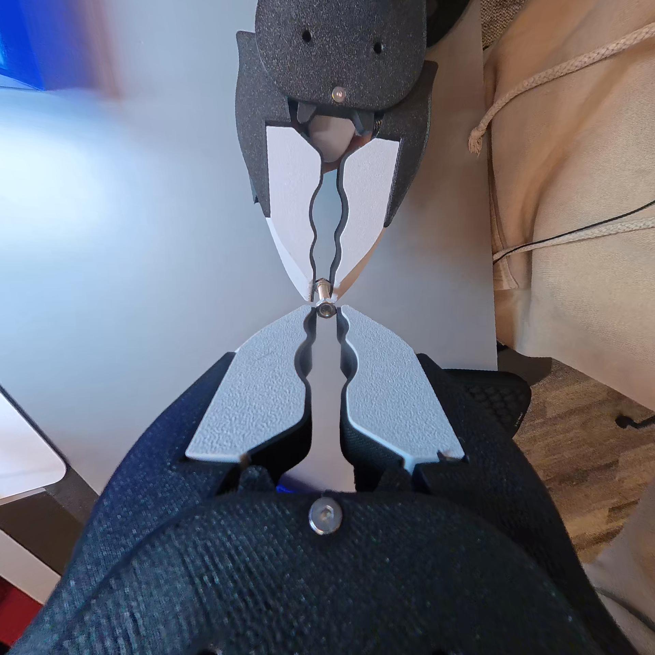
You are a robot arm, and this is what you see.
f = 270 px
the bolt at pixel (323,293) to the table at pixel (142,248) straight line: 20.7 cm
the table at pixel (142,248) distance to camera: 26.0 cm
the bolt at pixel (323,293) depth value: 16.1 cm
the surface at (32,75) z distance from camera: 18.4 cm
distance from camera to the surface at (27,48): 18.3 cm
